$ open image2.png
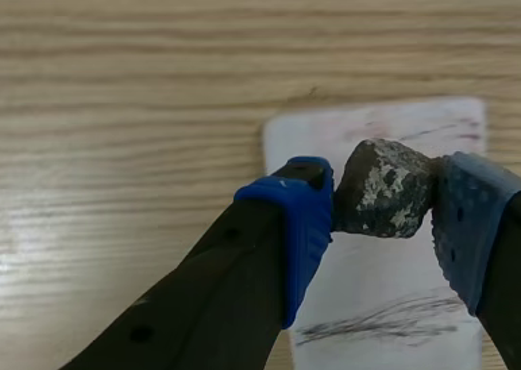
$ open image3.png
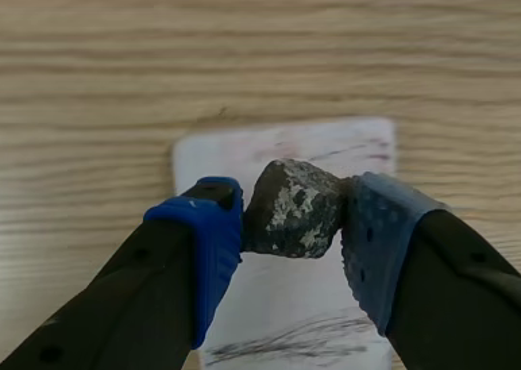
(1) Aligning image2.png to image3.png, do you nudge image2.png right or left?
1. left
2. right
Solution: 1
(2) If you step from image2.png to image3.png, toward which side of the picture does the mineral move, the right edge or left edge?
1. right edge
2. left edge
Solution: 2
